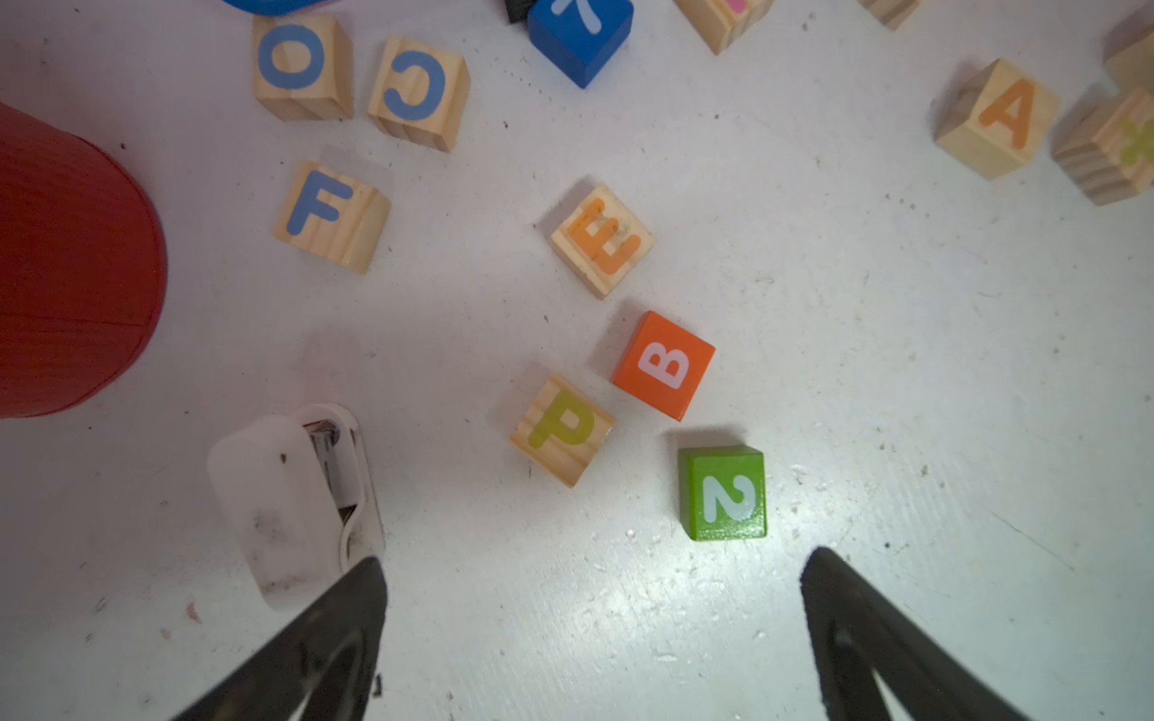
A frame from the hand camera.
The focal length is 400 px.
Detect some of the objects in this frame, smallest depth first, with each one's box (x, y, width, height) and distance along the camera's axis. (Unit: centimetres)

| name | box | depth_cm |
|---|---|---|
| wooden letter block | [274, 161, 117, 114] | 14.9 |
| wooden letter block | [511, 375, 105, 112] | 15.0 |
| wooden letter block | [252, 15, 101, 105] | 15.0 |
| wooden letter block | [679, 446, 89, 95] | 15.1 |
| wooden letter block | [368, 38, 103, 114] | 15.2 |
| wooden letter block | [551, 185, 104, 114] | 15.3 |
| wooden letter block | [613, 311, 102, 110] | 15.3 |
| wooden letter block | [936, 59, 124, 120] | 16.1 |

